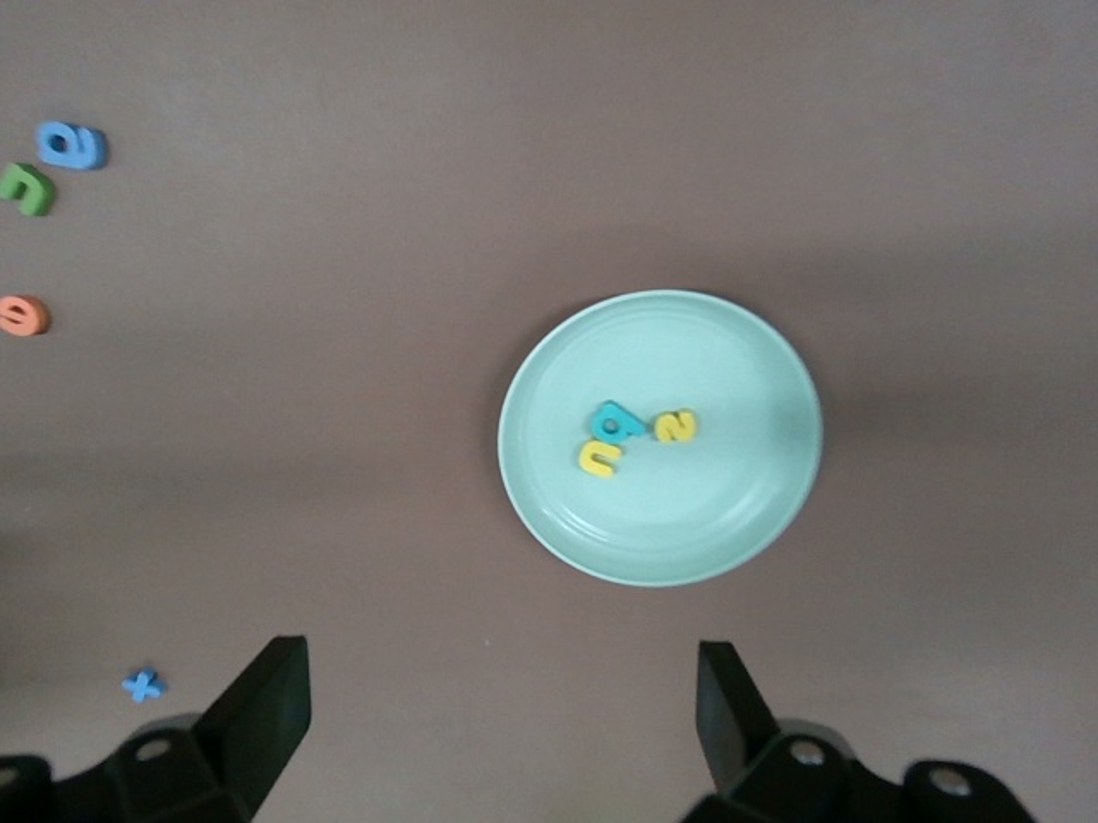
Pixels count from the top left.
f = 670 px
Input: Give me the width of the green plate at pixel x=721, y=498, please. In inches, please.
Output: About 7.8 inches.
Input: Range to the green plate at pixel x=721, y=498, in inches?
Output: Close to 17.5 inches.
